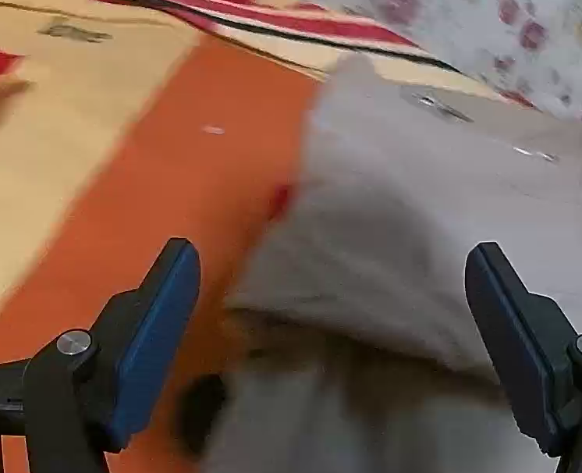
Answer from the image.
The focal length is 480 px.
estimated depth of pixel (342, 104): 238 mm
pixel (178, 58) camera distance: 266 mm
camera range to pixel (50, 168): 193 mm
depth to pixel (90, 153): 205 mm
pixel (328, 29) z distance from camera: 295 mm
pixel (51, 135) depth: 202 mm
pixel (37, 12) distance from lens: 271 mm
